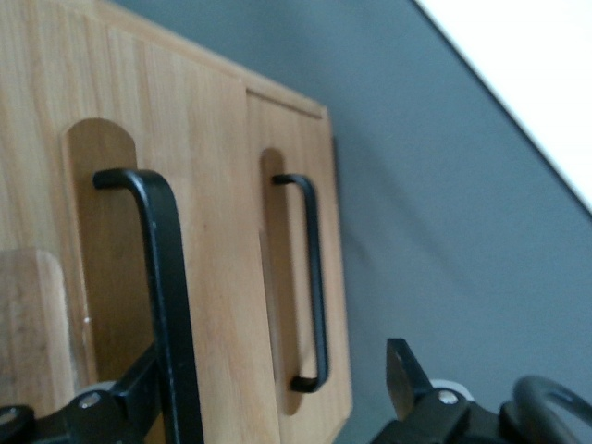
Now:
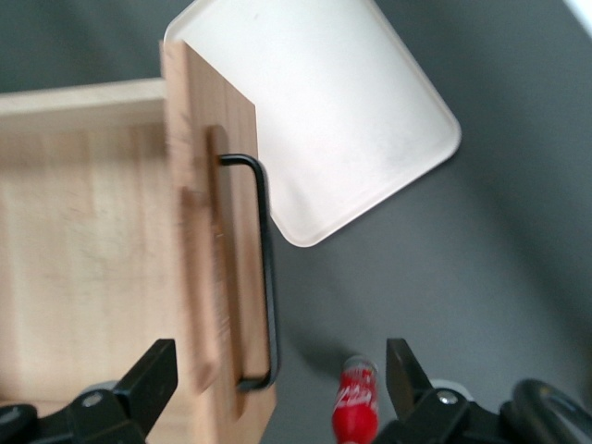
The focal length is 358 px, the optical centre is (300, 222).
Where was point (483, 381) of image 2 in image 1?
out of view
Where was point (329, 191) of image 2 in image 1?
out of view
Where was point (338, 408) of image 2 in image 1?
out of view
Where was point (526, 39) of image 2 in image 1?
out of view
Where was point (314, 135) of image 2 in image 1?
out of view
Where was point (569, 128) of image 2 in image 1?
out of view
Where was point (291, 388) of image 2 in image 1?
out of view
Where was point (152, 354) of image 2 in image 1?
on the gripper
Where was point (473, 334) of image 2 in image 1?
out of view
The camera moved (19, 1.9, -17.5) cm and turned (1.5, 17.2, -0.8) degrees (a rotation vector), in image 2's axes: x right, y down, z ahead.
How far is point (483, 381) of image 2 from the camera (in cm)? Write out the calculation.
In image 1: out of view, so can't triangulate
Depth by eye ≈ 48.1 cm
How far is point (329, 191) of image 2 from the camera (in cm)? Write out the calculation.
In image 1: out of view, so can't triangulate
Depth by eye ≈ 50.6 cm
